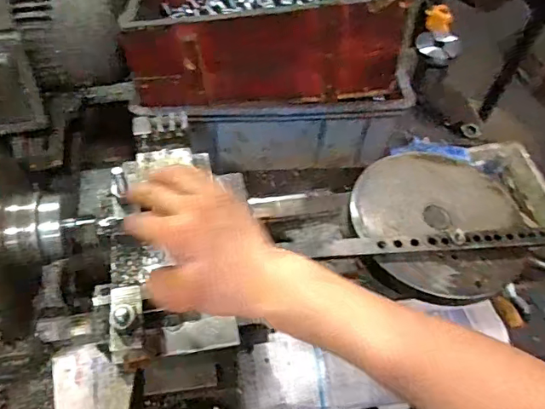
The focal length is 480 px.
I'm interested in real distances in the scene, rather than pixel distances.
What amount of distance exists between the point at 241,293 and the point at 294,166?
472 mm

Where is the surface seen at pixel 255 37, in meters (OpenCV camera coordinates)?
(-0.023, -0.208, 0.593)

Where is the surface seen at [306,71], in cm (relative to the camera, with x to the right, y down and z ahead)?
(4.3, -17.3, 62.8)

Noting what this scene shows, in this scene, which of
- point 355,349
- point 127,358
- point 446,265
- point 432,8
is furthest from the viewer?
point 432,8

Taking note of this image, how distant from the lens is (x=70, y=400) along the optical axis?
575mm

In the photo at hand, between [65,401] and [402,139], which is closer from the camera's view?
[65,401]

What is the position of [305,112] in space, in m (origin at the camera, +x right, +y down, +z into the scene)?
(0.044, -0.131, 0.694)

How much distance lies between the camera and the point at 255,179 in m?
0.781

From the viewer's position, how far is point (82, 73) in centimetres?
61.6

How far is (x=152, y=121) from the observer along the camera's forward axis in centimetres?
59.2

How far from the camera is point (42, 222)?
431 mm

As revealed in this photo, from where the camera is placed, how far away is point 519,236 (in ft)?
1.868

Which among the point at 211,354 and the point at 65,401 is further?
the point at 65,401

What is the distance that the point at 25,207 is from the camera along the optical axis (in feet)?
1.406

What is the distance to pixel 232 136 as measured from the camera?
73.9 centimetres

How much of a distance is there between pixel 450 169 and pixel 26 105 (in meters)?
0.548

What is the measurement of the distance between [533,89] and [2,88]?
76.55 inches

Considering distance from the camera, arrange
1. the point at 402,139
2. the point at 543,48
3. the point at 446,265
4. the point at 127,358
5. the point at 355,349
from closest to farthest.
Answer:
the point at 355,349 → the point at 127,358 → the point at 446,265 → the point at 402,139 → the point at 543,48

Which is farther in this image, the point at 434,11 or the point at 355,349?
the point at 434,11

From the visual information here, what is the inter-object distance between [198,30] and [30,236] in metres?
0.325

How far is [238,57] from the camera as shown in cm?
61.8

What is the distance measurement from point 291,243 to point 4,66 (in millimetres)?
432

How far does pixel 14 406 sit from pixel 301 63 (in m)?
0.562
